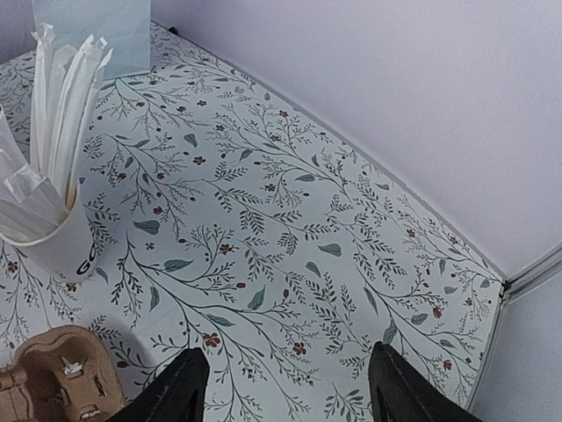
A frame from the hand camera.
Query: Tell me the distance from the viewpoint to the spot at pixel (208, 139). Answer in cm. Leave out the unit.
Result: 43.7
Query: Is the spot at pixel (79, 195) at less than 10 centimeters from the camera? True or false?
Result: false
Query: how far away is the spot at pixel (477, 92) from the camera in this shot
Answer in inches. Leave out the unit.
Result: 13.7
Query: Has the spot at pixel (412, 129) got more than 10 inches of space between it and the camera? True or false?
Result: true
